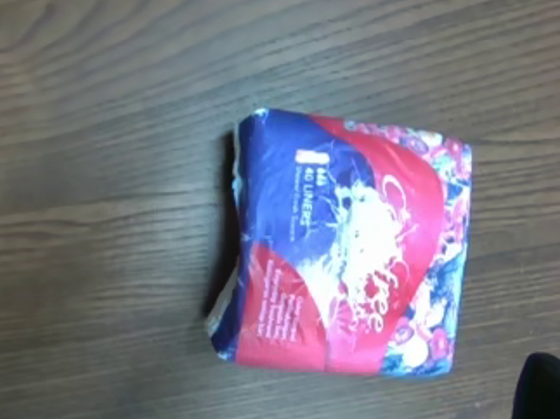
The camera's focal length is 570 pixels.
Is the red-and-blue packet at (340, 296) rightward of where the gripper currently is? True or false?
true
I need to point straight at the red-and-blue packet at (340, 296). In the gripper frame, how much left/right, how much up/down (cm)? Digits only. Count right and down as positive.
[6.4, 10.0]
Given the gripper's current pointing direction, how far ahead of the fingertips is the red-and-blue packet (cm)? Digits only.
15.7
